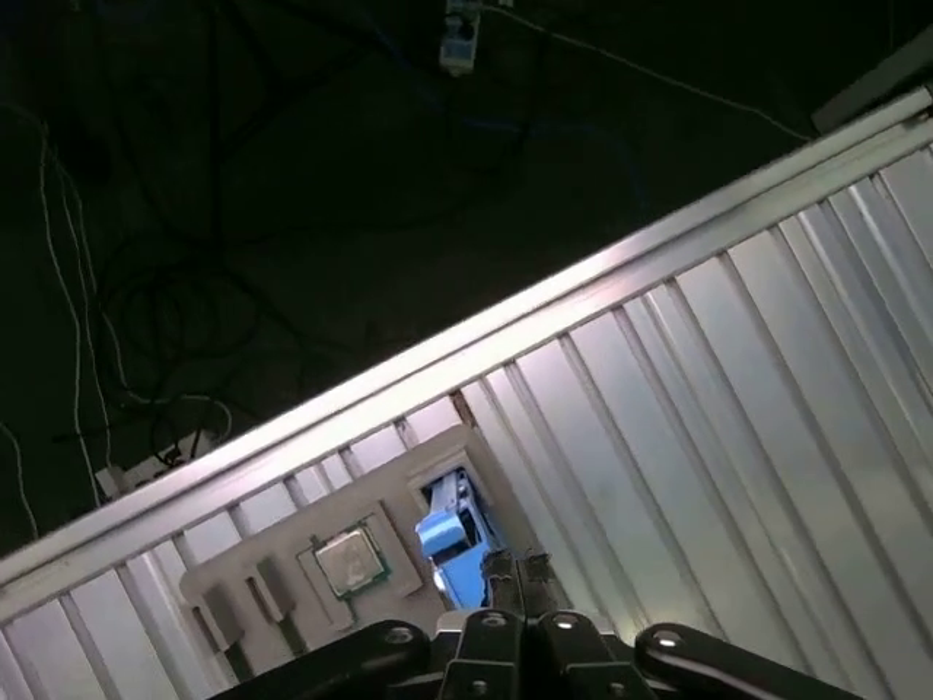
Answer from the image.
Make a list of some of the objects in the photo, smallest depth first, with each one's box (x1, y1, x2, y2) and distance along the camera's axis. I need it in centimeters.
1. white power strip: [95, 432, 214, 500], 113.7 cm
2. black cable: [96, 12, 306, 456], 119.7 cm
3. white power strip: [439, 0, 513, 77], 120.6 cm

